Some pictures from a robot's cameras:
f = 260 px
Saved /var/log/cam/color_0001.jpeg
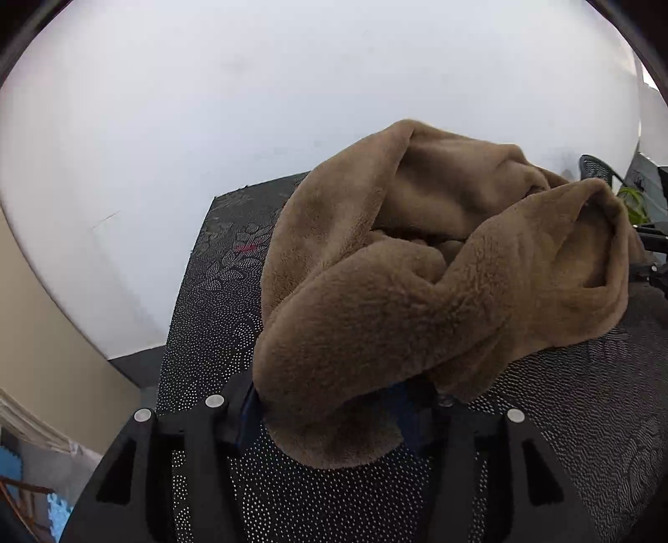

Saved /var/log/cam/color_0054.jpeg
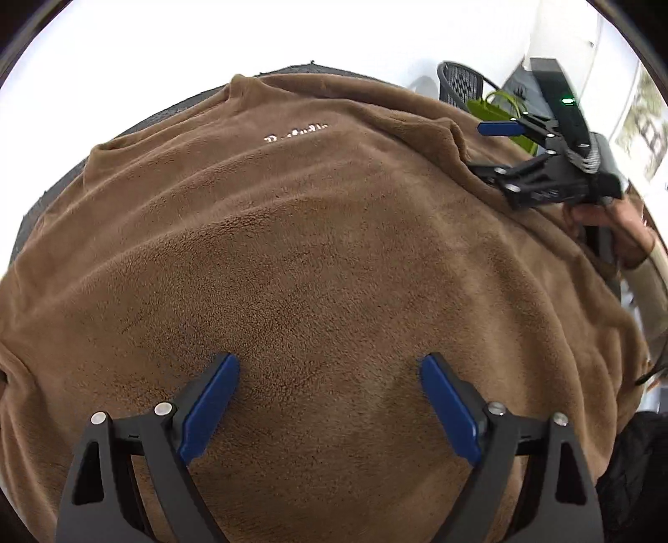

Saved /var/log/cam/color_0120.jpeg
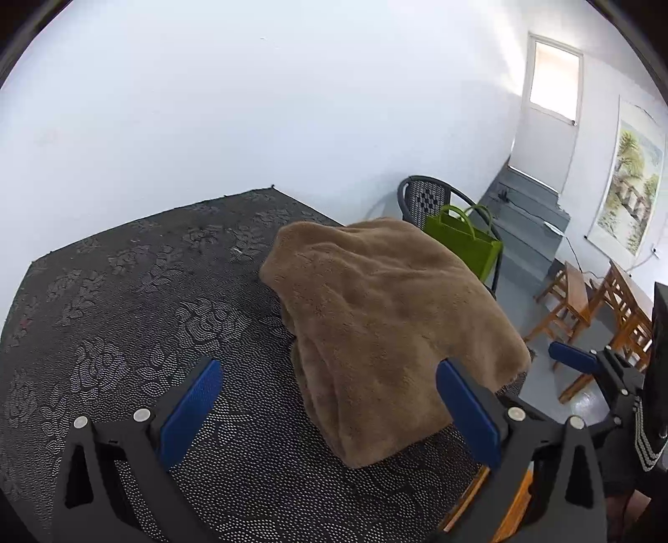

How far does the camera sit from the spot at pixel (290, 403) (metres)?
Approx. 0.232 metres.
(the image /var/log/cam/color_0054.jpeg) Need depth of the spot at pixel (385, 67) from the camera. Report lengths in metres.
Approx. 0.598 metres.
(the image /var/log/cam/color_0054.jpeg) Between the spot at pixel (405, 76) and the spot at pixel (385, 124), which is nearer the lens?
The spot at pixel (385, 124).
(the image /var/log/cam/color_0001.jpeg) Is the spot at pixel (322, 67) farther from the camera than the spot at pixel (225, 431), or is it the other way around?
The spot at pixel (322, 67).
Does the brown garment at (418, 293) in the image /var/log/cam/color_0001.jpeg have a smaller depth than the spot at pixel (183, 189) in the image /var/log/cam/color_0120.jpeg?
Yep.
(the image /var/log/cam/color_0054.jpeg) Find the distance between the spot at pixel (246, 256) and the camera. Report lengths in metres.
Approx. 0.133 metres.
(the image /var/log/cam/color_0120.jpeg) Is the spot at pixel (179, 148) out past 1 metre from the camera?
Nope.
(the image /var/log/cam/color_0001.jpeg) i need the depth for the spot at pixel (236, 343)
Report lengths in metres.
Approx. 0.205 metres.
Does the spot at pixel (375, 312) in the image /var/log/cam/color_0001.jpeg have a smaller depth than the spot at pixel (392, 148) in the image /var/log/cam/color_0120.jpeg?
Yep.
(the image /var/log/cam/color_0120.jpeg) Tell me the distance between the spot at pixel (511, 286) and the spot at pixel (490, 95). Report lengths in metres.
Approx. 1.969 metres.
